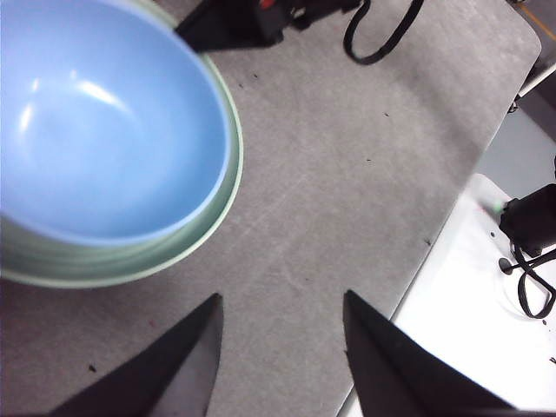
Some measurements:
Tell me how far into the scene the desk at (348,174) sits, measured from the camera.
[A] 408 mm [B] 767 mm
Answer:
A
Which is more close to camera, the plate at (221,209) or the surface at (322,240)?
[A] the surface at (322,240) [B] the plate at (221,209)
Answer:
B
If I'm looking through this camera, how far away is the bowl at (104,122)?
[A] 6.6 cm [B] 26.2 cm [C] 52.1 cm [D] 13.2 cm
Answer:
B
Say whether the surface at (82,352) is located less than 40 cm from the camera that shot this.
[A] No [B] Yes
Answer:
B
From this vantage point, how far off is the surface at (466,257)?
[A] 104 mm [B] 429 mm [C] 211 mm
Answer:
B
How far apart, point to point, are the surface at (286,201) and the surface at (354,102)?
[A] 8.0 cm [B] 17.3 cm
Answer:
B
